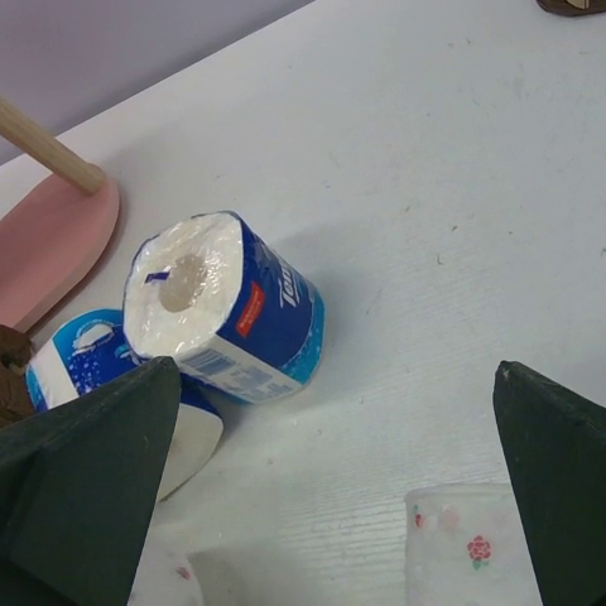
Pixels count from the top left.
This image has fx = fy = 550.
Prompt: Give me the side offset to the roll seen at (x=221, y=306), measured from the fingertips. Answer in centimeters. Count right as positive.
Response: -7.1

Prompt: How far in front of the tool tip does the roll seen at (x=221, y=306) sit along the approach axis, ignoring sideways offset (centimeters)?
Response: 12.8

